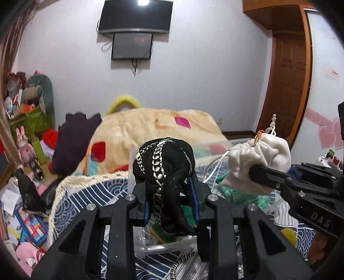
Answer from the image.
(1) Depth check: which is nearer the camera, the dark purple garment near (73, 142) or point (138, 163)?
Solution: Point (138, 163).
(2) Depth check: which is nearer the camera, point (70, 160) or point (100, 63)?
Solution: Point (70, 160).
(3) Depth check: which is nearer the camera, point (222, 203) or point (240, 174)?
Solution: Point (222, 203).
